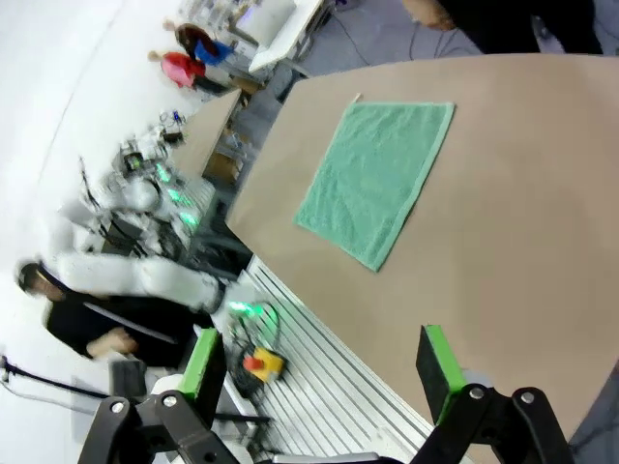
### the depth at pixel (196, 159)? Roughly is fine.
214 cm

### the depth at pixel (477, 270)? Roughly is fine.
45 cm

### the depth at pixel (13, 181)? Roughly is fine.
387 cm

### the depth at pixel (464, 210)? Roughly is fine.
50 cm

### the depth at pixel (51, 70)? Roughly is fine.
376 cm

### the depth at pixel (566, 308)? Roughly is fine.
33 cm

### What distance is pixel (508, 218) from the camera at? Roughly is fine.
44 cm

